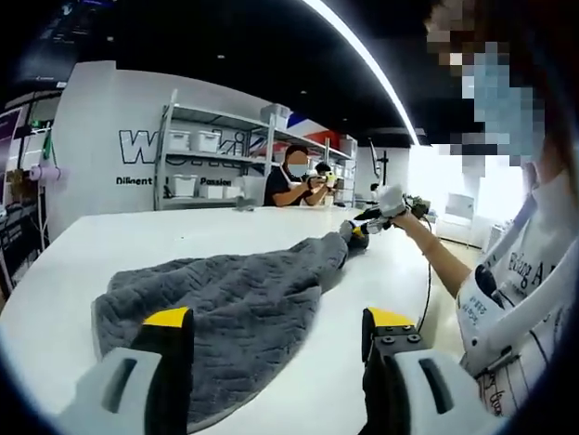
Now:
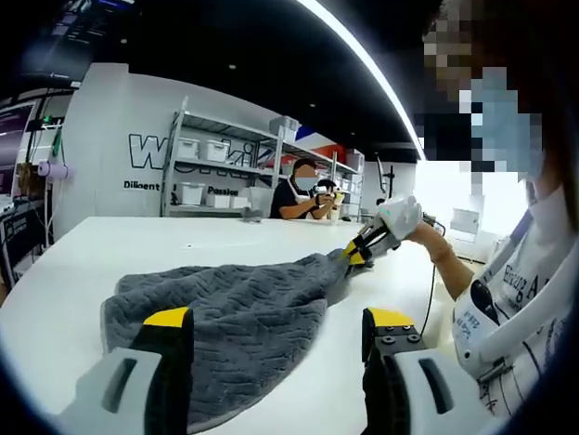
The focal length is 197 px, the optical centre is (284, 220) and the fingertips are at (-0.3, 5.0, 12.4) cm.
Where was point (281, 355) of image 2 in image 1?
[275, 347]
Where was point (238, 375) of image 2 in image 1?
[231, 370]
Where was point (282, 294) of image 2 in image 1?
[276, 282]
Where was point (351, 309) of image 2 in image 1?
[346, 295]
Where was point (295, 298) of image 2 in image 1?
[289, 286]
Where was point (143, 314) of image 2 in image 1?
[134, 311]
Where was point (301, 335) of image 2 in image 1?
[295, 324]
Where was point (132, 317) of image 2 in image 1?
[122, 314]
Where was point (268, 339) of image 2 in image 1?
[262, 331]
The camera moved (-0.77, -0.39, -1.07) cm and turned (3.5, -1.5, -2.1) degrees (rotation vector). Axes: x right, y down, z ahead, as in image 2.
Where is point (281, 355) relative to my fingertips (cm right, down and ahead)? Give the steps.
In image 1: (275, 347)
Lens distortion: too large to triangulate
Estimated depth ≈ 18.3 cm
Right of the camera ≈ -0.3 cm
Down from the camera ≈ 15.0 cm
Offset = (right, down, depth) − fingertips = (-0.3, 15.0, 18.3) − (-0.3, 5.0, 12.4) = (0.0, 10.0, 5.9) cm
Is that point where the fingertips would close? no
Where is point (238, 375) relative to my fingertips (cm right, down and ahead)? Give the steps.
In image 1: (231, 370)
Lens distortion: too large to triangulate
Estimated depth ≈ 14.3 cm
Right of the camera ≈ -4.5 cm
Down from the camera ≈ 14.9 cm
Offset = (right, down, depth) − fingertips = (-4.5, 14.9, 14.3) − (-0.3, 5.0, 12.4) = (-4.2, 9.9, 1.9) cm
Is that point where the fingertips would close? no
